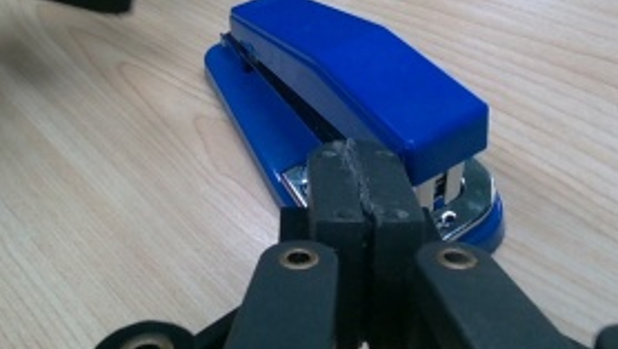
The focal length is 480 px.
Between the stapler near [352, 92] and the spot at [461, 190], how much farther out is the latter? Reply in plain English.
Looks like 0.04 m.
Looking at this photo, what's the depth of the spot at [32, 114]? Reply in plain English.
Approximately 0.21 m.
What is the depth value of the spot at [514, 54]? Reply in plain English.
Depth: 0.20 m.
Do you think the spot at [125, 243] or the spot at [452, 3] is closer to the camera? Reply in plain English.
the spot at [125, 243]
